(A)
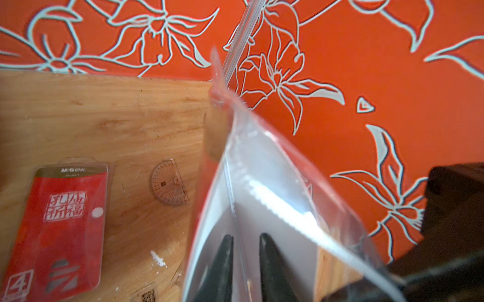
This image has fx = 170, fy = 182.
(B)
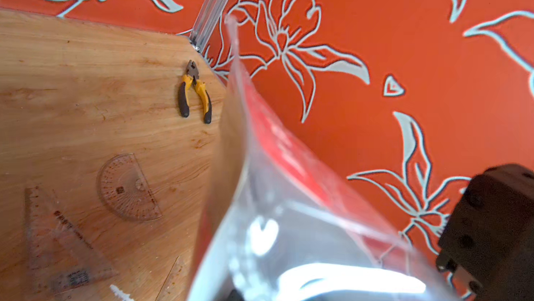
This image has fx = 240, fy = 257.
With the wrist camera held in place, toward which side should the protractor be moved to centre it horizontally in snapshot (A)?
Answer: Right.
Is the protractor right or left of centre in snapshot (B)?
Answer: Left.
